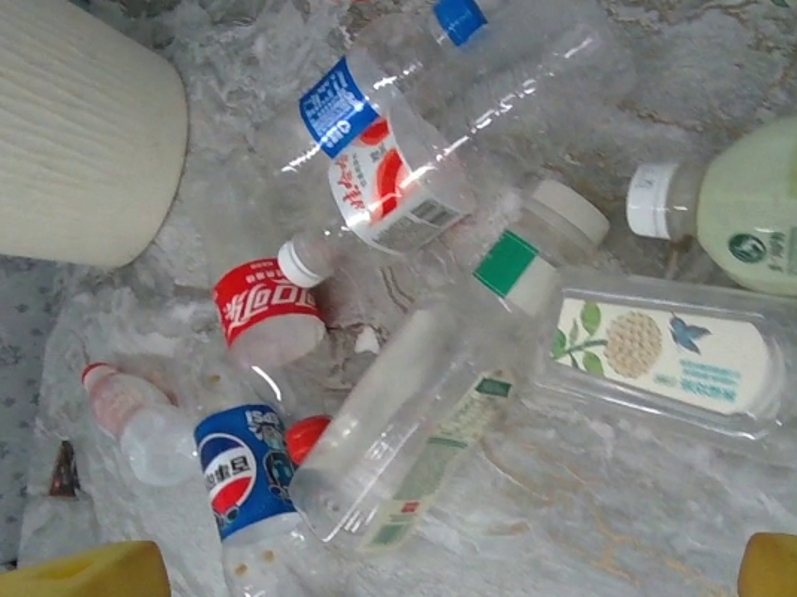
> Would it be accurate to say the Pepsi bottle at (246, 480) is farther from the camera than the flower label at (671, 353)? Format: JSON
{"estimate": "yes"}
> If a scanner bar swept this photo starting at its right side, which would it pass over sooner, the green cap at (507, 264) or the red-labelled bottle at (264, 313)? Format: JSON
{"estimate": "the green cap"}
> If the wrist camera were aimed at the flower label at (671, 353), which way should it pan to aim at the red-labelled bottle at (264, 313), left or right? Format: JSON
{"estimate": "left"}
> Hooking the Pepsi bottle at (246, 480) and towing it rightward across the picture would take it which way, toward the centre or away from the centre? Format: JSON
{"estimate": "toward the centre"}
> Which way should the camera pan to bring the flower label at (671, 353) to the centre of the view, right or left? Format: JSON
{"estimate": "right"}
> Which direction, right or left, is a sideways-moving arm going if it passes over the Pepsi bottle at (246, 480) before the green cap at (507, 264)? Format: JSON
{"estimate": "right"}
